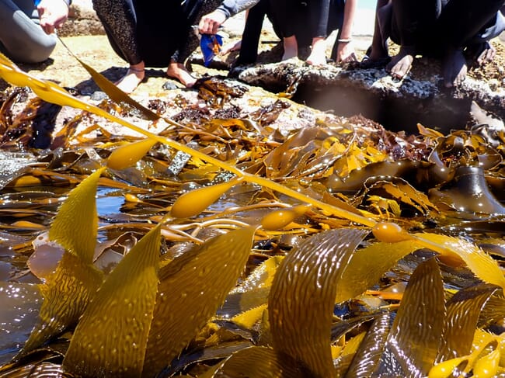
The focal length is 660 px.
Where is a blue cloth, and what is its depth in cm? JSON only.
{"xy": [210, 46], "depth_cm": 341.0}
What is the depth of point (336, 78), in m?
3.113
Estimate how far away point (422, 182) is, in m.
1.965
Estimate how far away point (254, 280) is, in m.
1.506
